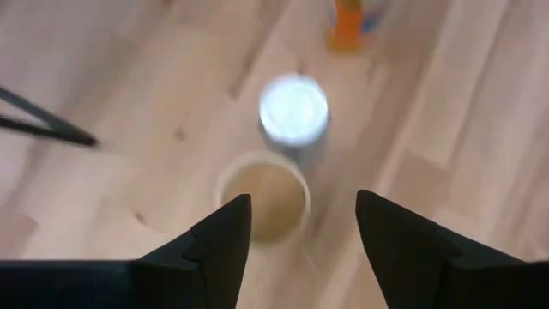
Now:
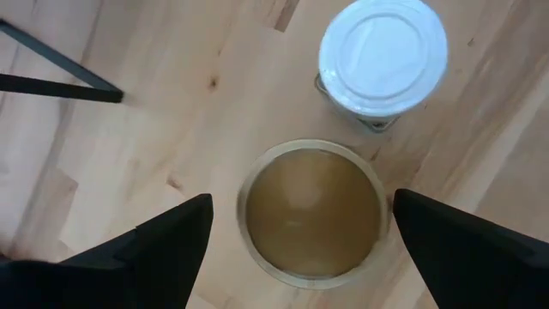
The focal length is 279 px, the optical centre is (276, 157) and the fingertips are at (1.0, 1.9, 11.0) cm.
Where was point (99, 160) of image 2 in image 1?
[66, 199]
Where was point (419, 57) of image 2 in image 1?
[314, 112]
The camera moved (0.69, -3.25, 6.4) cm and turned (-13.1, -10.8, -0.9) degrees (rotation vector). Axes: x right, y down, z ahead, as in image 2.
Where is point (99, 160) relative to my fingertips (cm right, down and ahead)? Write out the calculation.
Match in image 1: (66, 199)
Lens distortion: small
Without the rotation = (66, 199) rotated by (13.1, 10.8, 0.9) degrees = (140, 131)
Shift in x = 140 − 99 = 41 px
Pixels from centre = 140 − 276 = -136 px
Depth = (focal length × move right − pixels from centre × move ahead) / shift = (279 × 0.69 − (-136) × 6.4) / 41 = (192.51 − (-870.4)) / 41 = 1062.91 / 41 = 25.9 cm
Right of the camera ≈ -16.7 cm
Down from the camera ≈ 0.2 cm
From the fingertips = (right, down, depth) − fingertips = (-16.7, 0.2, 25.9) − (1.0, 1.9, 11.0) = (-17.7, -1.7, 14.9) cm
Is that point where the fingertips would close? no
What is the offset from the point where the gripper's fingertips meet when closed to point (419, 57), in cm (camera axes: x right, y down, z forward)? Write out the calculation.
Match in image 1: (314, 112)
Lens distortion: small
Without the rotation = (314, 112) rotated by (13.1, 10.8, 0.9) degrees = (376, 40)
Shift in x = 376 − 419 = -43 px
Pixels from centre = 376 − 276 = 100 px
Depth = (focal length × move right − pixels from centre × move ahead) / shift = (279 × 0.69 − 100 × 6.4) / (-43) = (192.51 − 640) / (-43) = -447.49 / (-43) = 10.4 cm
Right of the camera = (x − centre x) × depth / focal length = (419 − 276) × 10.4 / 279 = 5.3 cm
Down from the camera = (y − centre y) × depth / focal length = (57 − 157) × 10.4 / 279 = -3.7 cm
From the fingertips = (right, down, depth) − fingertips = (5.3, -3.7, 10.4) − (1.0, 1.9, 11.0) = (4.3, -5.6, -0.6) cm
Is that point where the fingertips would close? no
